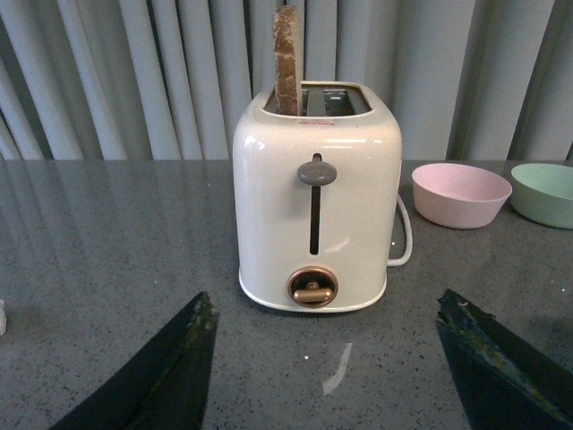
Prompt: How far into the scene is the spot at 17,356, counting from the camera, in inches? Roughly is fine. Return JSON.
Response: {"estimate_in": 11}

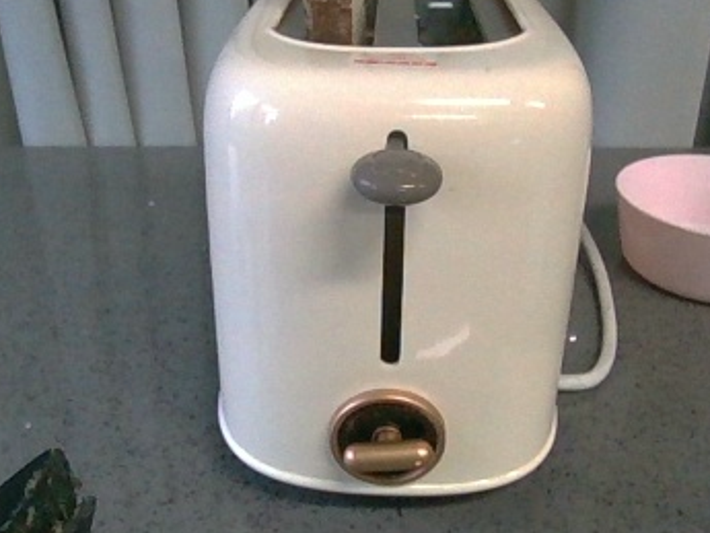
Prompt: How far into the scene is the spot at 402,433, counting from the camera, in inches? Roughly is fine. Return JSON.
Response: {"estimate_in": 11}

